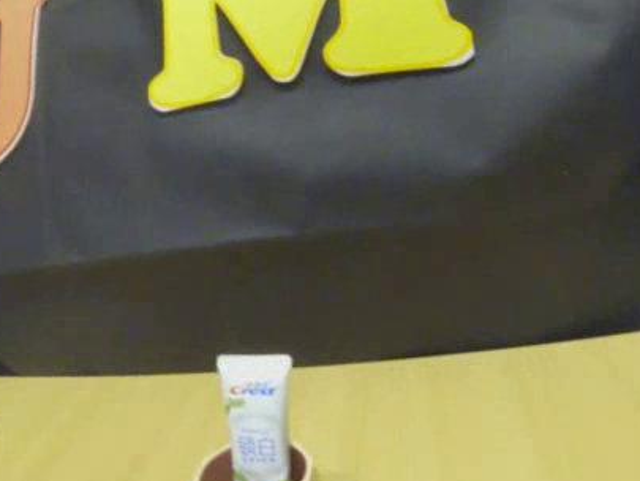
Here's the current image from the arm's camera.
Question: How big is the depth gap between the spot at (636, 174) and the toothpaste @ (255, 431)?
A) 81 millimeters B) 662 millimeters C) 164 millimeters D) 329 millimeters
Answer: C

Question: At what distance from the camera does the wooden desk @ (468, 462) appear?
A) 183 millimeters B) 737 millimeters C) 367 millimeters
Answer: C

Question: Looking at this photo, what's the depth of the spot at (245, 367)?
A) 302 millimeters B) 208 millimeters
Answer: A

